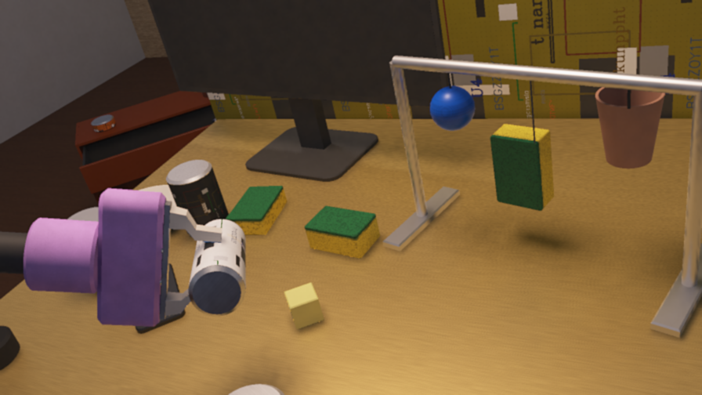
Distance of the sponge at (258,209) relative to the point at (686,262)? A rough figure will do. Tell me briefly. About 61 centimetres apart.
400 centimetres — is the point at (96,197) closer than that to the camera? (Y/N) Y.
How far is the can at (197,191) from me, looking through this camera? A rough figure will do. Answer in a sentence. It's about 103 centimetres away.
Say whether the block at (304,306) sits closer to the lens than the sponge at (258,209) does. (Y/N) Y.
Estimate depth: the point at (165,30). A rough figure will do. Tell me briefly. Somewhere near 129 centimetres.
